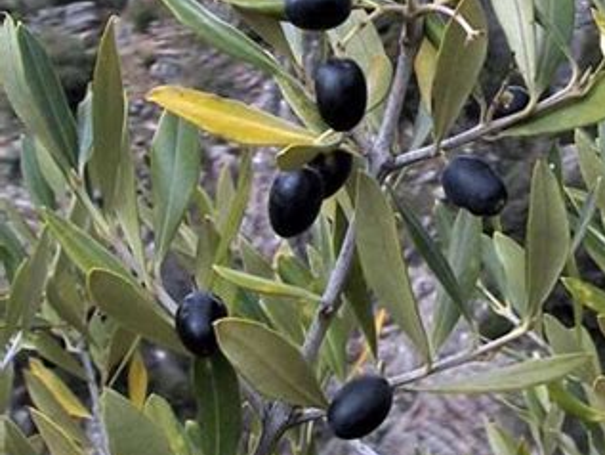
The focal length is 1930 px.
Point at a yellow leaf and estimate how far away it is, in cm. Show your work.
Pixel: (229, 117)
Endpoints: (147, 94), (313, 144)
Apparent size = √((313 - 147)² + (144 - 94)²) = 173 px
Actual size ≈ 3.6 cm
Distance = focal length · actual size / apparent size = 1930 · 3.6 / 173 = 40.2 cm
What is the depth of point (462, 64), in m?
0.41
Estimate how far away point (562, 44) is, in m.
0.44
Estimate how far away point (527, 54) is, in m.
0.43
